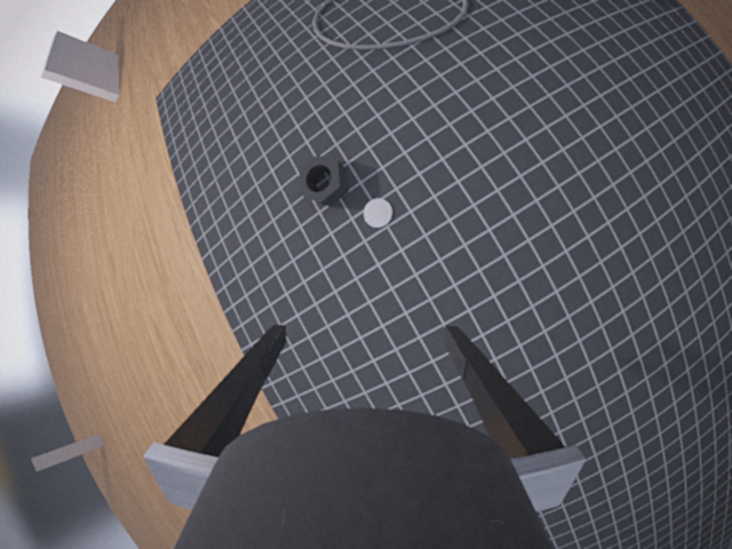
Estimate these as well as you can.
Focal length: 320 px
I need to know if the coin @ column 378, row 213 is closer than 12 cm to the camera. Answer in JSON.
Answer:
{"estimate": false}
